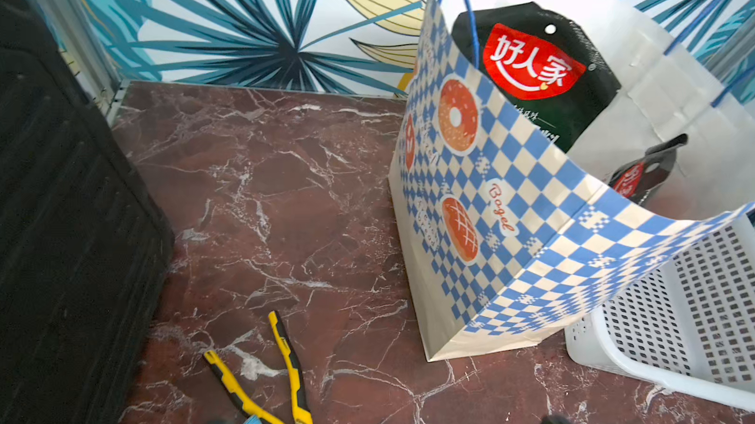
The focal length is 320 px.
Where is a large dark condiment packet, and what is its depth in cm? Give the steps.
Pixel: (540, 58)
Opposite edges: (490, 9), (596, 116)
Size in the image = √((596 − 490)² + (116 − 9)²) = 151 px
True size ≈ 15.6 cm
Distance = focal length × true size / size in the image = 320 × 15.6 / 151 = 33.1 cm
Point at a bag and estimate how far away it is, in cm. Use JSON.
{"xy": [524, 241], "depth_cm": 19.9}
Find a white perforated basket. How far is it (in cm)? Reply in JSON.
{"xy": [705, 332], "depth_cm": 43.9}
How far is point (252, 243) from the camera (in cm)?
41.7
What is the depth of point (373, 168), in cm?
51.8
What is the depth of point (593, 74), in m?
0.32
